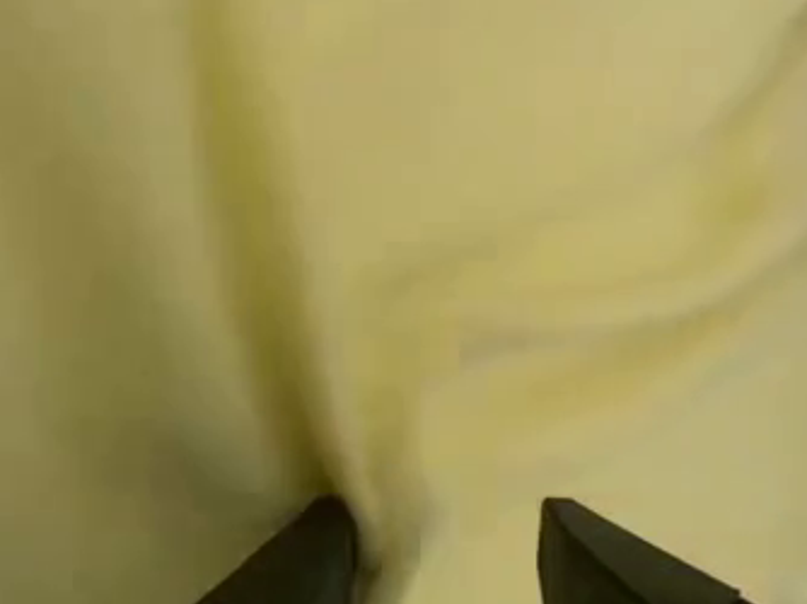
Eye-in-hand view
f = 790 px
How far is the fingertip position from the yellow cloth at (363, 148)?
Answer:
6.3 centimeters
